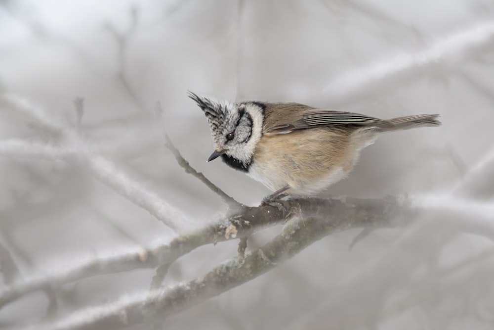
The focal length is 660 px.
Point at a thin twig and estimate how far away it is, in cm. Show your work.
Location: (193, 170)
Edges: (154, 107), (235, 208)
Apparent size = sqrt((235 - 154)^2 + (208 - 107)^2) = 129 px
Real size ≈ 5.4 cm
Depth = focal length * real size / apparent size = 660 * 5.4 / 129 = 27.6 cm
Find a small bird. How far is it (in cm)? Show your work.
Location: (294, 140)
Edges: (213, 138), (438, 124)
Apparent size = sqrt((438 - 213)^2 + (138 - 124)^2) = 225 px
Real size ≈ 11.4 cm
Depth = focal length * real size / apparent size = 660 * 11.4 / 225 = 33.4 cm
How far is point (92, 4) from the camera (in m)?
0.394
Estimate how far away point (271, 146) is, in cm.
32.8
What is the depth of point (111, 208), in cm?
32.7
